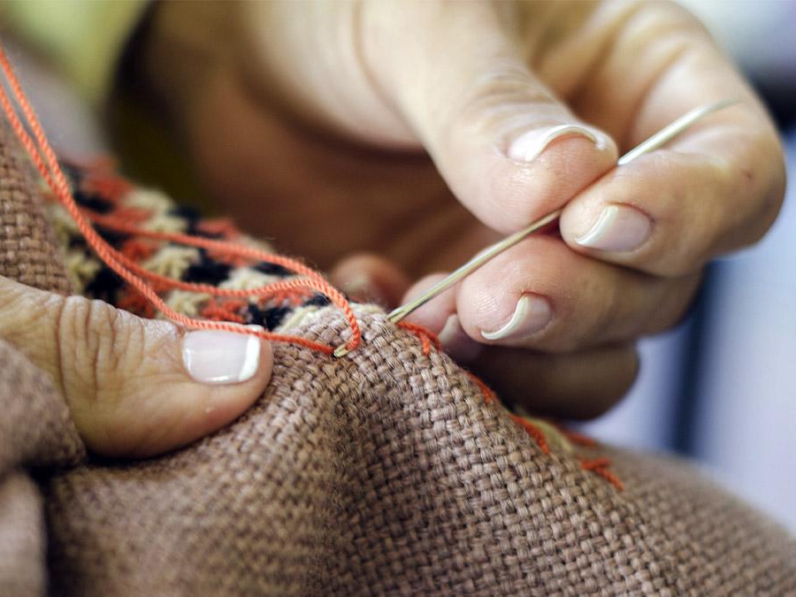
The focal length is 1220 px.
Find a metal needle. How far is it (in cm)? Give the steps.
Pixel: (547, 218)
Opposite edges: (334, 355), (735, 100)
Span in the image = sqrt((735 - 334)^2 + (355 - 100)^2) = 475 px
Real span ≈ 5.9 cm
Depth = focal length * real span / span in the image = 1220 * 5.9 / 475 = 15.2 cm
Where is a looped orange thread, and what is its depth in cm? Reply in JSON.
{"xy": [126, 226], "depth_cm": 15.2}
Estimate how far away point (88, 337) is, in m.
0.12
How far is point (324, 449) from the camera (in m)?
0.12
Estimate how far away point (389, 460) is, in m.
0.13
